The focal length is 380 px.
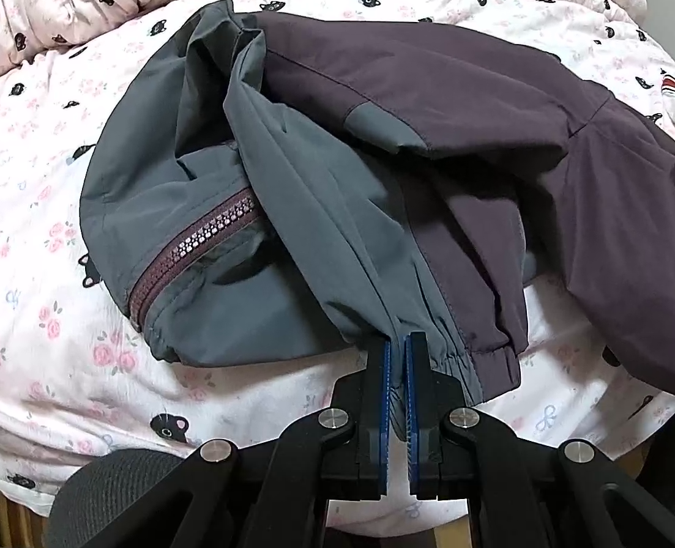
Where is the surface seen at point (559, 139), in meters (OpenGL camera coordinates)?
(0.099, 0.060, -0.140)

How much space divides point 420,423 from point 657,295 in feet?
0.482

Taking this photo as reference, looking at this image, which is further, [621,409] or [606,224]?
[621,409]

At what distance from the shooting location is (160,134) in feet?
0.669

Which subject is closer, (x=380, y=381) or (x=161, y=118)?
(x=380, y=381)

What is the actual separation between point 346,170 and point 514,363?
0.107 meters

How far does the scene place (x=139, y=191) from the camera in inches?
7.96

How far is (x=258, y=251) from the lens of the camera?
16.2 centimetres

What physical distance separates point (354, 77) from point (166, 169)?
133 mm

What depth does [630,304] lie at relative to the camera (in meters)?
0.142

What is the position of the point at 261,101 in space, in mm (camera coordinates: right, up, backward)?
(-33, 69, -140)

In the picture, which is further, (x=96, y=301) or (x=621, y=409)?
(x=621, y=409)

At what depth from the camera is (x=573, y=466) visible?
5.4 centimetres

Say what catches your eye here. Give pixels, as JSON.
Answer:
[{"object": "jacket", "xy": [390, 154]}]

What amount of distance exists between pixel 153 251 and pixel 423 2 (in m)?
0.451

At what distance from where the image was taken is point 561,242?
0.153m

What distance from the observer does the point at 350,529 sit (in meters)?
0.200

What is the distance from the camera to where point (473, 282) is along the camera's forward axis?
14.6 cm
